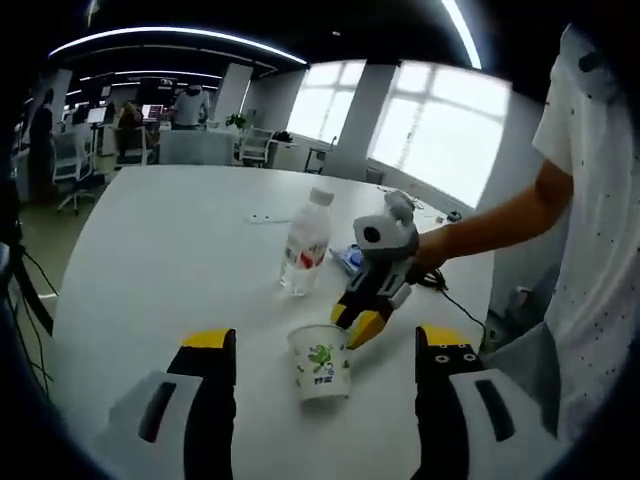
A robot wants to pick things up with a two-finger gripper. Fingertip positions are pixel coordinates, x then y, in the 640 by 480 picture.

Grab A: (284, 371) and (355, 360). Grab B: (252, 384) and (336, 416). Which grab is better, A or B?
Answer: A

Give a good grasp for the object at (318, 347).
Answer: [[286, 361], [352, 363]]

